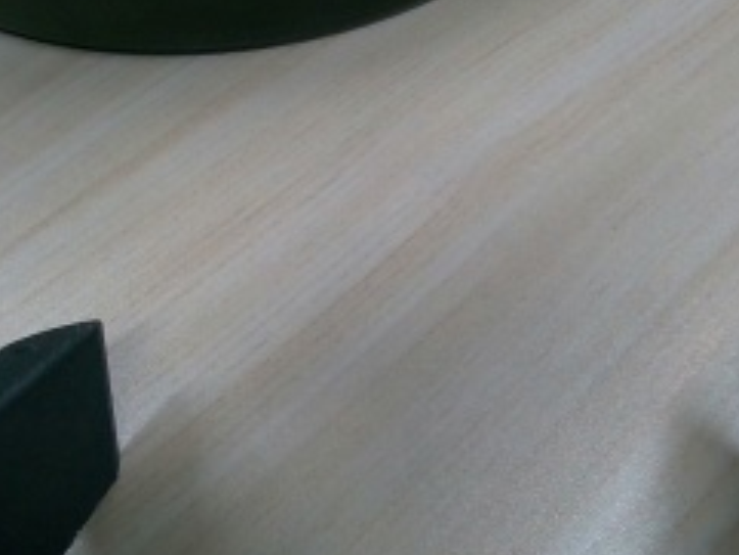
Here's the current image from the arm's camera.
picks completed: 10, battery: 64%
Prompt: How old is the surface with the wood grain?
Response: I can't tell its age from a photo.

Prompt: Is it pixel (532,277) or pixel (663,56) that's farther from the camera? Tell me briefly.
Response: Farther: pixel (663,56)

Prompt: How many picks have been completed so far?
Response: 10 picks have been completed.

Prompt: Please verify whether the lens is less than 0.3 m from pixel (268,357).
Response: yes

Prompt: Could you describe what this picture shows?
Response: It shows a close view of a pale wood-grain surface, with a dark curved object at the top edge and a dark angular gripper finger at the lower left.

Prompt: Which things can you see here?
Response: A pale wood-grain surface, a dark curved object, a dark gripper finger

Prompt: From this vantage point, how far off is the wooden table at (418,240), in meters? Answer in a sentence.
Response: It's about 0.122 m away.

